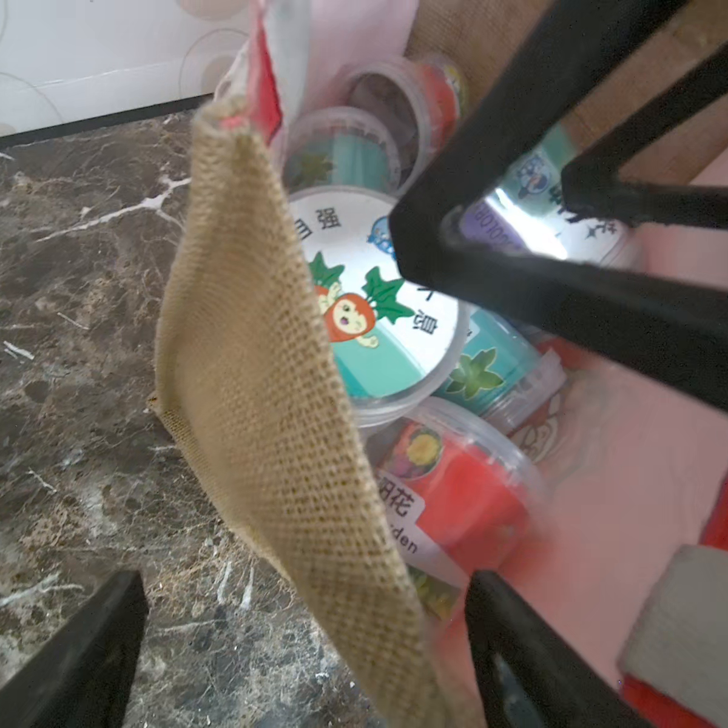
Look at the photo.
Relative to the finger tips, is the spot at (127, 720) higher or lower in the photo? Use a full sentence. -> The spot at (127, 720) is lower in the photo.
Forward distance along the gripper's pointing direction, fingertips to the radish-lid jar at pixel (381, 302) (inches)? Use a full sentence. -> Along the gripper's pointing direction, the radish-lid jar at pixel (381, 302) lies ahead of the fingertips by 2.7 inches.
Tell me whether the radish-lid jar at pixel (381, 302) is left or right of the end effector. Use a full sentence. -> From the hand's current position, the radish-lid jar at pixel (381, 302) is to the right.
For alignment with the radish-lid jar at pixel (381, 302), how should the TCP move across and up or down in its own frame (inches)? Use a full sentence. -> To line the gripper up with the radish-lid jar at pixel (381, 302) in its own frame, it should move 1.0 inches to the right and 1.7 inches up.
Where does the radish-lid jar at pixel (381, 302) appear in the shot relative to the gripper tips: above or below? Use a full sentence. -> In the shot, the radish-lid jar at pixel (381, 302) is above the gripper tips.
